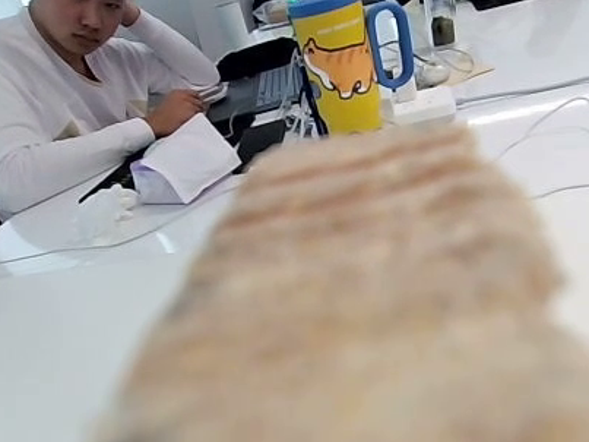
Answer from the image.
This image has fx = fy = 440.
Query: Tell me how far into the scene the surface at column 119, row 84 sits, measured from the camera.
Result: 117.2 cm.
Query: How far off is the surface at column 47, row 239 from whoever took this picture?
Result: 68.9 cm.
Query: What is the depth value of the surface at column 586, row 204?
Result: 37.2 cm.
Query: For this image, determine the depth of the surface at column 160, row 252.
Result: 55.3 cm.
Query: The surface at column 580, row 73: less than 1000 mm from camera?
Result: Yep.
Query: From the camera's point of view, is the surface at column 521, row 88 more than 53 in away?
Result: Nope.
